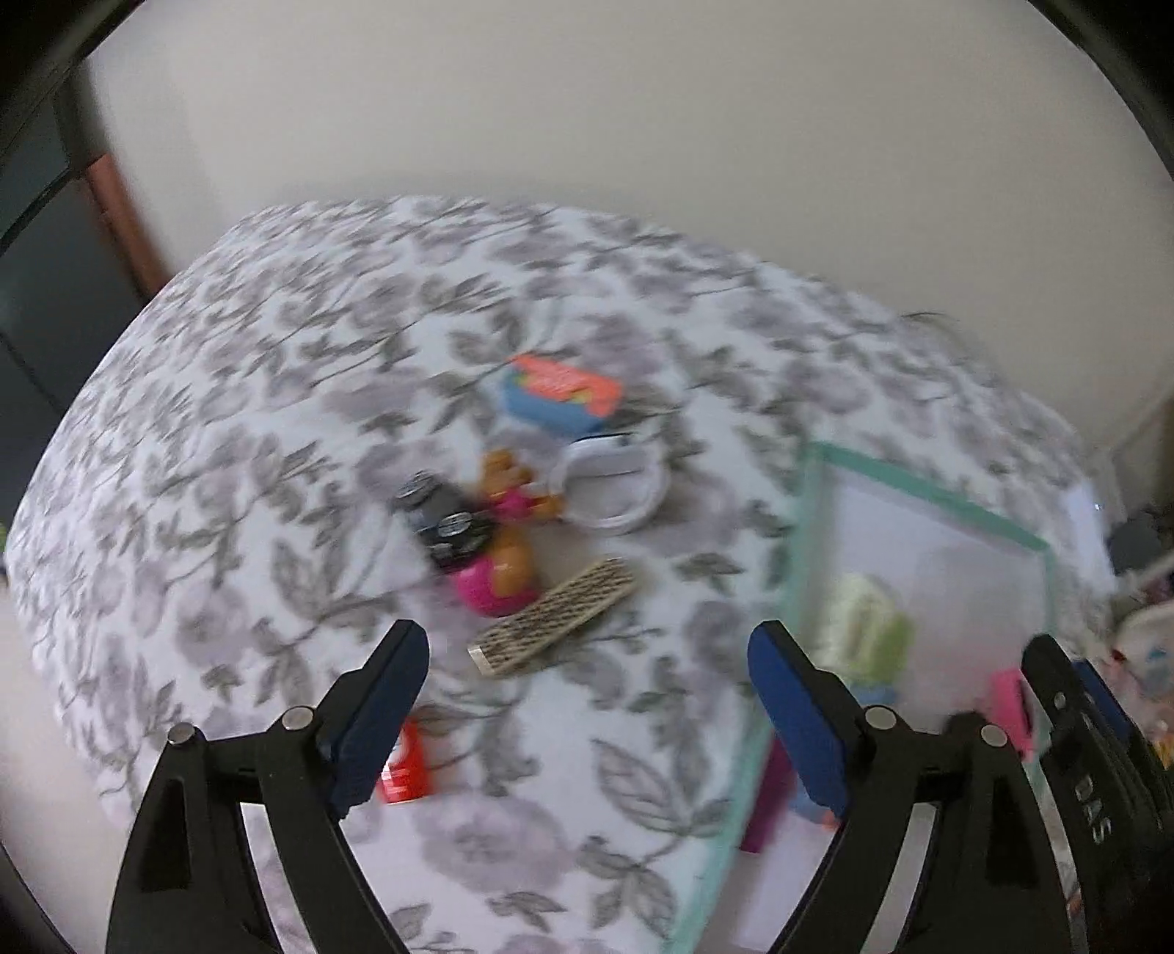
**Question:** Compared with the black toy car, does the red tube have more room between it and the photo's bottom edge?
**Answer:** no

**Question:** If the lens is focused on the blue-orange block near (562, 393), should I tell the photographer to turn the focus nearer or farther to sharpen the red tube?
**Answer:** nearer

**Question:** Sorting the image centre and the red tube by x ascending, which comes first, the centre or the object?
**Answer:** the object

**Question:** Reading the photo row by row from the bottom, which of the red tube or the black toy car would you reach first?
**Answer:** the red tube

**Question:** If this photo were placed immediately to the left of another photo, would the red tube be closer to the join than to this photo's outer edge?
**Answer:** no

